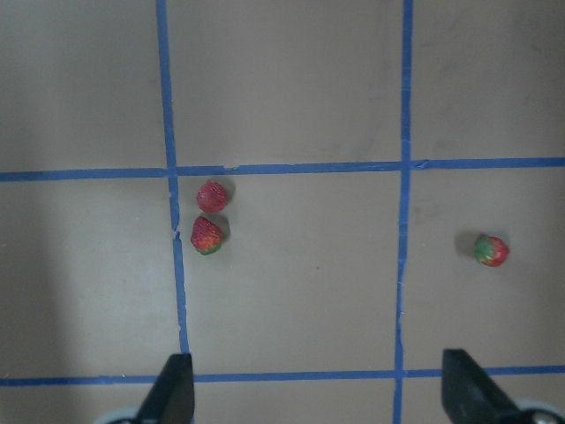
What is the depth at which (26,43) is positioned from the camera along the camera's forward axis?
0.401 meters

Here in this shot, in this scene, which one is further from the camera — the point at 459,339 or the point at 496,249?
the point at 459,339

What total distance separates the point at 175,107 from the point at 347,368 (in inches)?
13.44

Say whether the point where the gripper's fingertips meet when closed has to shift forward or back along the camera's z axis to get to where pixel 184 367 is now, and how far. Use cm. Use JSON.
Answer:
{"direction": "back", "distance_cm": 2.6}

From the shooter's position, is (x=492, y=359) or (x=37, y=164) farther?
(x=492, y=359)

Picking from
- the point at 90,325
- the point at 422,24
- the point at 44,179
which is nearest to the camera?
the point at 422,24

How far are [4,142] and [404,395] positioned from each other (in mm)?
515

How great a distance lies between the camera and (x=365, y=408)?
47.7cm

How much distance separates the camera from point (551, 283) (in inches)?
17.69

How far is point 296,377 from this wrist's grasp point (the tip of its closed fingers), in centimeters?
33.5

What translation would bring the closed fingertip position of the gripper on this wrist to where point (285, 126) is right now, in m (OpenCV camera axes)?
(-0.010, -0.145, 0.256)

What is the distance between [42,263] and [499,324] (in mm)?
507

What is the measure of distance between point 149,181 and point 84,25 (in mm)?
163

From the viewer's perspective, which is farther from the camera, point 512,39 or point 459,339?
point 459,339

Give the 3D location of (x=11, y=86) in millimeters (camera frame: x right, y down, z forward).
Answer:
(-272, -127, 409)

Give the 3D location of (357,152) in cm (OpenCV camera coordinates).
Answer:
(7.6, -6.2, 42.2)

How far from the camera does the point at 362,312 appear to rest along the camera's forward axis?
455 mm

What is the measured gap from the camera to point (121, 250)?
1.446 ft

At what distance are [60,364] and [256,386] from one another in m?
0.225

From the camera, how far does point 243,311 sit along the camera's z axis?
1.490 ft

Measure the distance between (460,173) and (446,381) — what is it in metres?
0.327

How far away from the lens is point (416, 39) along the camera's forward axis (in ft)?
1.315

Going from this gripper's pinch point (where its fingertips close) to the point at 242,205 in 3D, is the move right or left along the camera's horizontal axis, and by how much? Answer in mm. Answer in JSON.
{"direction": "left", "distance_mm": 56}

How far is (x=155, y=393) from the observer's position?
0.118 meters

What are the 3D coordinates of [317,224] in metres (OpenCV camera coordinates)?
(0.036, 0.012, 0.436)

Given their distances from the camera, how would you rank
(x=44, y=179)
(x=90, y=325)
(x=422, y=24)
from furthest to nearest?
(x=90, y=325) > (x=44, y=179) > (x=422, y=24)

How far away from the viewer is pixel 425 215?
17.10 inches
